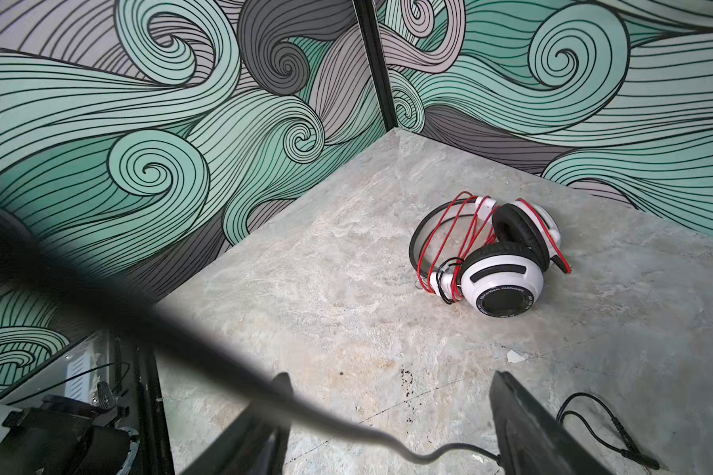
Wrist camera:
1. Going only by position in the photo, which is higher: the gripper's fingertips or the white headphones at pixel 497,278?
the white headphones at pixel 497,278
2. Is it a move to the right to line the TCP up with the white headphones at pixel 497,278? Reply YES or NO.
YES
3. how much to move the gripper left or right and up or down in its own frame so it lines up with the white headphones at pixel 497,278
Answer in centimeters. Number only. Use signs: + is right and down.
12.8, 9.7
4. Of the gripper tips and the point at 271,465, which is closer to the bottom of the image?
the point at 271,465
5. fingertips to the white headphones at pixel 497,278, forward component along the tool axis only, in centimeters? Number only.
19.5
